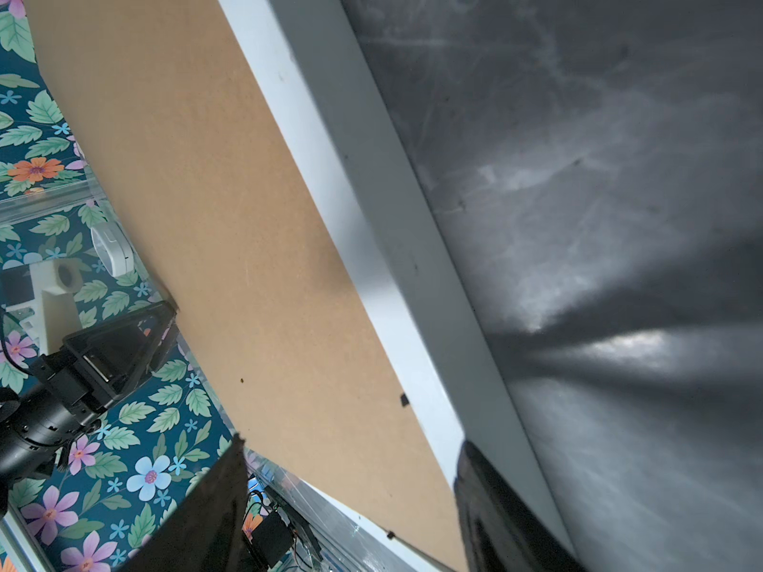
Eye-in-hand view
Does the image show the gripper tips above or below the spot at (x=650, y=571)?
above
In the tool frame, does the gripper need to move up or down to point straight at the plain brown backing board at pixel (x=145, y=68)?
up
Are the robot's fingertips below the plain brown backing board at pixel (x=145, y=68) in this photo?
yes
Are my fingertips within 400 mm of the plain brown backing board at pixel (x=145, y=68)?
yes
